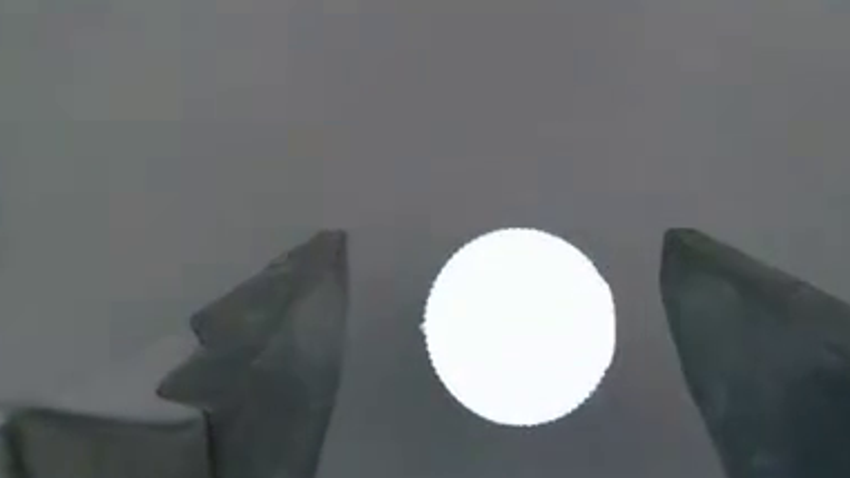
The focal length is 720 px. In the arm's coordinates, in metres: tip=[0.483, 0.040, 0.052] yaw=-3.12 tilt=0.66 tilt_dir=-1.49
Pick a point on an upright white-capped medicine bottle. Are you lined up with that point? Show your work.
Upright white-capped medicine bottle: pixel (523, 324)
Spot straight below the gripper: (491, 289)
Offset right in the picture ≈ 0.002 m
Offset up in the picture ≈ -0.010 m
Picture right, in the arm's axes = (cos(yaw), sin(yaw)) = (cos(-3.12), sin(-3.12)) = (-1.000, -0.022)
Picture up, in the arm's axes = (-sin(yaw), cos(yaw)) = (0.022, -1.000)
Move = offset right * picture right + offset up * picture up = 0.002 * (-1.000, -0.022) + (-0.010) * (0.022, -1.000) = (-0.002, 0.010) m
New position = tip + move = (0.483, 0.040) + (-0.002, 0.010) = (0.481, 0.050) m
Length of the move = sqrt((-0.002)^2 + 0.010^2) = 0.010 m
Lined up (within 0.02 m)? 0.010 < 0.02, so yes
